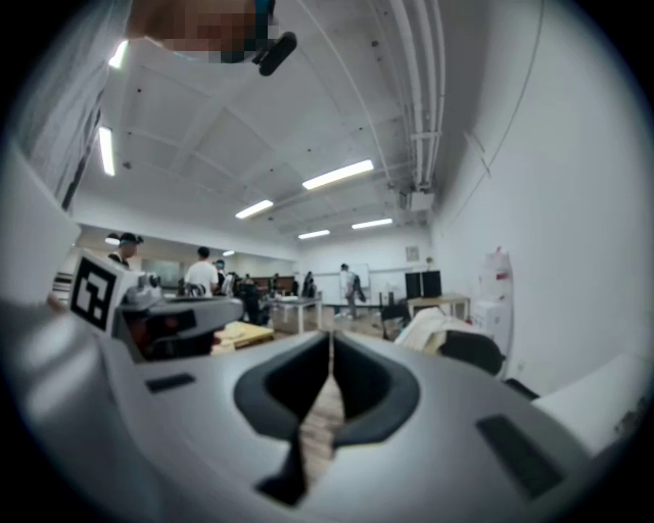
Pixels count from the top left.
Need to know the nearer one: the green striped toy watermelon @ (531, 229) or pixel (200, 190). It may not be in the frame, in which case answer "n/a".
n/a

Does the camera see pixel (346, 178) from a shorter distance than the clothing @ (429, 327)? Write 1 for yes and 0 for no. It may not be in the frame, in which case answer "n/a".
0

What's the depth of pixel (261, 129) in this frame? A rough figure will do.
about 210 centimetres

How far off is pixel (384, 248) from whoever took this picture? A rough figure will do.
about 579 centimetres

